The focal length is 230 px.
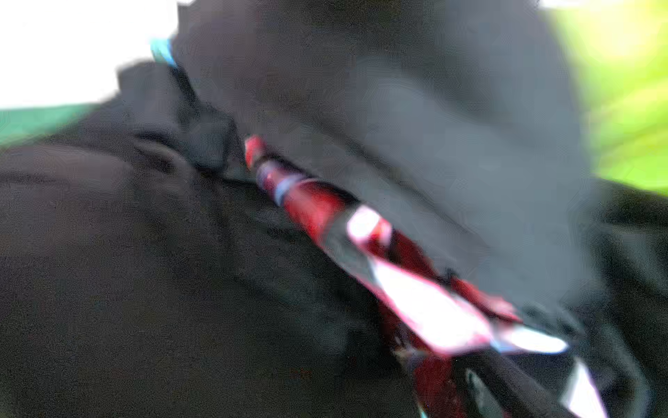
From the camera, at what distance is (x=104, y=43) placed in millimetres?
200

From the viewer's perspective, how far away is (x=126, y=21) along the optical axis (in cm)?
21.3

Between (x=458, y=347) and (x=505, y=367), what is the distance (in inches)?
0.46

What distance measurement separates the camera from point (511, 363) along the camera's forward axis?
58mm

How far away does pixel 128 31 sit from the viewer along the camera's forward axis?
0.210 metres

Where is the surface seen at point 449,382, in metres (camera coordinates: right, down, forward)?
(0.032, 0.047, 0.067)

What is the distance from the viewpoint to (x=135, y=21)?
0.216 metres

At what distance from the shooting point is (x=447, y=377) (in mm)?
68

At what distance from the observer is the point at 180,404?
2.48 inches

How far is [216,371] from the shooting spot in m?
0.070

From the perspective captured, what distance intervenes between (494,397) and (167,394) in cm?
8.6

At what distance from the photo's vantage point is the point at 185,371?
0.069 m

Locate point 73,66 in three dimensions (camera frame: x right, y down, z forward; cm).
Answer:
(-21.0, -10.5, 18.6)

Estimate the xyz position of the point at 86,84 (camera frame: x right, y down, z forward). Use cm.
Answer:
(-19.9, -9.0, 18.4)
